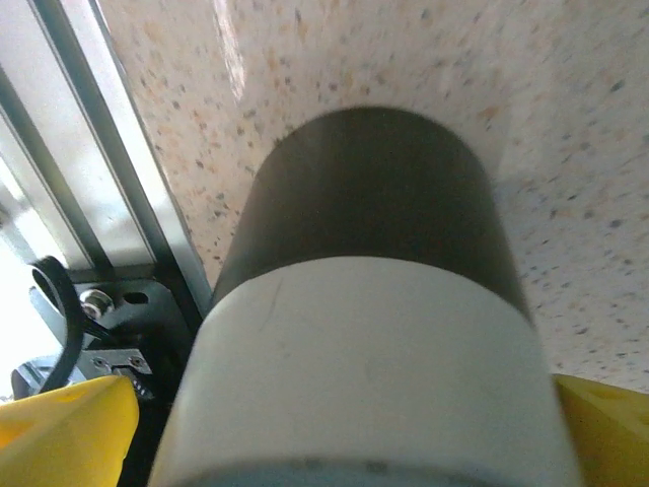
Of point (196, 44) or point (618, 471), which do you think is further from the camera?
point (196, 44)

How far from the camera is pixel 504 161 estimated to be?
0.125 meters

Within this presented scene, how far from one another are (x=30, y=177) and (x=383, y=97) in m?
0.131

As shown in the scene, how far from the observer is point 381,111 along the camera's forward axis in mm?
118

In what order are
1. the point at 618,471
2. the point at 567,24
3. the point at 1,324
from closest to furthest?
the point at 618,471 → the point at 567,24 → the point at 1,324

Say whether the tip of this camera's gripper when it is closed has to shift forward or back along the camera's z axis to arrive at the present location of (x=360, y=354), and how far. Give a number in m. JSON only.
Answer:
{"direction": "back", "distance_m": 0.040}

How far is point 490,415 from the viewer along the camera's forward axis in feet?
0.161

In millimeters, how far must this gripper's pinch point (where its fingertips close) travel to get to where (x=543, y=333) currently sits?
112

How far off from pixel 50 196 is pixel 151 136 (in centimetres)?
5.2

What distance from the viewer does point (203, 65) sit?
119mm

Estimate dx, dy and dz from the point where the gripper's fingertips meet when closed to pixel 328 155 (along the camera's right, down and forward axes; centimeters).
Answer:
(-0.1, -5.8, 1.0)

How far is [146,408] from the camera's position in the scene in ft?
0.626

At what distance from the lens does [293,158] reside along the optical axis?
11.1 centimetres

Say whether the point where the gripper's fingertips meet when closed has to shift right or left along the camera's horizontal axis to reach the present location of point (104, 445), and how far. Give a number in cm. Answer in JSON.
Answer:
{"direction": "left", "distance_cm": 4.7}

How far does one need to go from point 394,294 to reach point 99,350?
17.7 cm

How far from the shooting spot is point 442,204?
0.278 feet

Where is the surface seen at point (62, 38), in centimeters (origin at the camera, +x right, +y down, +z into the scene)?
(-7.9, -6.3, 11.8)

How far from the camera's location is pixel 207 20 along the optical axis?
0.112 meters

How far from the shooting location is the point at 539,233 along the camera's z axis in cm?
13.8

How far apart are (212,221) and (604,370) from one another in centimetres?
17.7

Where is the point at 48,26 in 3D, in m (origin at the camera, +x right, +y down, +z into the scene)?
(-0.082, -0.065, 0.116)

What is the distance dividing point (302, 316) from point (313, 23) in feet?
0.288

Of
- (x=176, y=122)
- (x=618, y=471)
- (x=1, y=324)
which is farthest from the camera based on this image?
(x=1, y=324)

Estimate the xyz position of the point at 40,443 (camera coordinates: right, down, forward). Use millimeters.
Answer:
(-47, 32, 65)

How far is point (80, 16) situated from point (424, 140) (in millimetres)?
105

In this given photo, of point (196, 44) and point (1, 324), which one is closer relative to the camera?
point (196, 44)

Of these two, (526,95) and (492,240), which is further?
(526,95)
